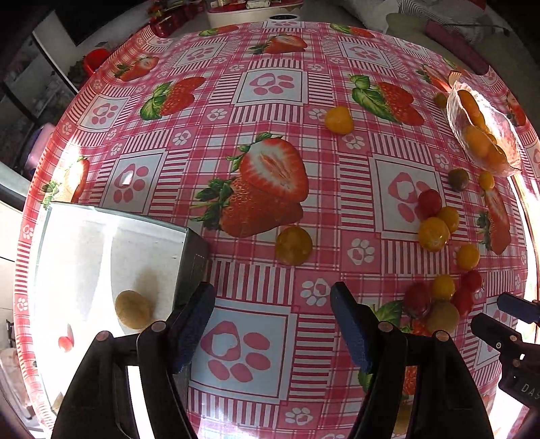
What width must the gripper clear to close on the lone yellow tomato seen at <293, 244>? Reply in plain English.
About 2.2 centimetres, judging by the image.
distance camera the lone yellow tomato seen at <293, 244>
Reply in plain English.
11.9 centimetres from the camera.
